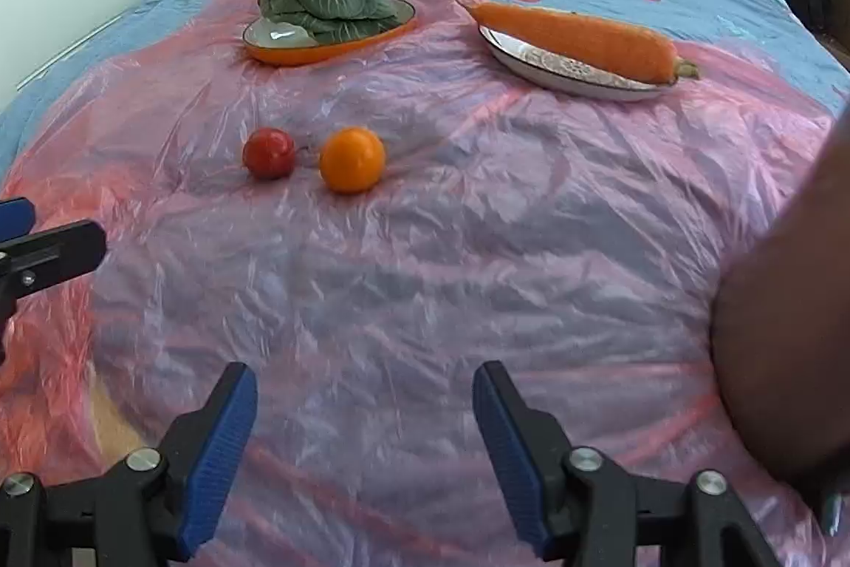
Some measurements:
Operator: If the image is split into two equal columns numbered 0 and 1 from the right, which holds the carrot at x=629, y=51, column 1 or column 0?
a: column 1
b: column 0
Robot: b: column 0
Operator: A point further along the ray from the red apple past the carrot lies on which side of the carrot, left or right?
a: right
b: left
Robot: a: right
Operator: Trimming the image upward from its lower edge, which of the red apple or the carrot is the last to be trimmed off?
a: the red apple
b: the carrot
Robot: b: the carrot
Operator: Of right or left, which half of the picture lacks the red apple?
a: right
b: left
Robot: a: right
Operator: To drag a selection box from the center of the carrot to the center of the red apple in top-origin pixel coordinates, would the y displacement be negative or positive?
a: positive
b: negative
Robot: a: positive
